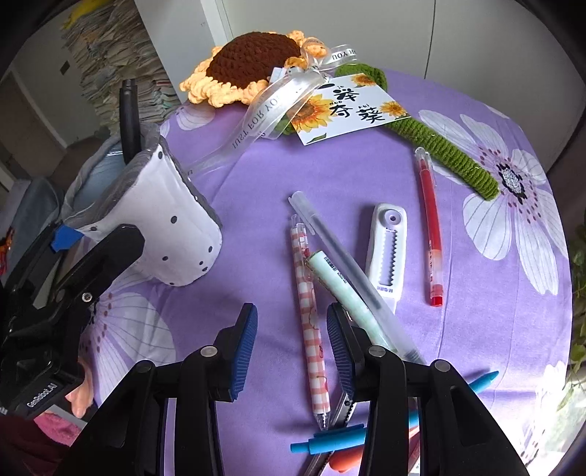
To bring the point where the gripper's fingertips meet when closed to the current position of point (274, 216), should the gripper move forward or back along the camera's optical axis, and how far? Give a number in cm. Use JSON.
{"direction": "forward", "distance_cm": 3.7}

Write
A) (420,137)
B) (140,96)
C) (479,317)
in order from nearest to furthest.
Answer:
(479,317) < (420,137) < (140,96)

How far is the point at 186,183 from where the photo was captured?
115 millimetres

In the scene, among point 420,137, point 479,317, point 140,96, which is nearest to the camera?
point 479,317

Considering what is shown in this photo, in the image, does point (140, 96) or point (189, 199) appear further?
point (140, 96)

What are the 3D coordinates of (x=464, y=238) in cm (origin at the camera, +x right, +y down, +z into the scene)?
(13.5, -0.9, 13.9)

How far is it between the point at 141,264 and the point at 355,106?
215mm

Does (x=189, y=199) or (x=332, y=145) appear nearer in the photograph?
(x=189, y=199)

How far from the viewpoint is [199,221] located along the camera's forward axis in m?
0.128

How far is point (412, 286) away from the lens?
132mm

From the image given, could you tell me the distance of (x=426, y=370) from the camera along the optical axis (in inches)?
2.47

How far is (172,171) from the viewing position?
96mm

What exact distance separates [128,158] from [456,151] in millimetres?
244

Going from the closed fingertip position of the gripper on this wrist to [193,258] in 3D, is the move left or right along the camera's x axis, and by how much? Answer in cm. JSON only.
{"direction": "left", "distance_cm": 6.4}

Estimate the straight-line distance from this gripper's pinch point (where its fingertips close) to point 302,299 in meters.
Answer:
0.010

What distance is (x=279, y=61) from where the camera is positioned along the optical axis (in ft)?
0.653

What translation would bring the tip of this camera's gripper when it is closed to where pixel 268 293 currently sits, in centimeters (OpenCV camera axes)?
(-1.5, -0.9, 1.3)

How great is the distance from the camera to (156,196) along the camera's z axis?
88 mm

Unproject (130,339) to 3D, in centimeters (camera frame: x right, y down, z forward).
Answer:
(-13.0, 7.3, 13.9)

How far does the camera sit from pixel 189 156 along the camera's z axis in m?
0.215

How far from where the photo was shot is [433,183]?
155 mm

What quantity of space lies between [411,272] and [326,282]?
6.5 cm

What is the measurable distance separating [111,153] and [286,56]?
9.05 inches

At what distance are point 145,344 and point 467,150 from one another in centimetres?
35.7

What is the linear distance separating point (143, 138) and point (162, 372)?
0.105m

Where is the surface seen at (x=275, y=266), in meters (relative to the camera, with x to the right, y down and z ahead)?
(-0.010, 0.011, 0.150)

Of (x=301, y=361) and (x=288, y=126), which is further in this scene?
(x=288, y=126)
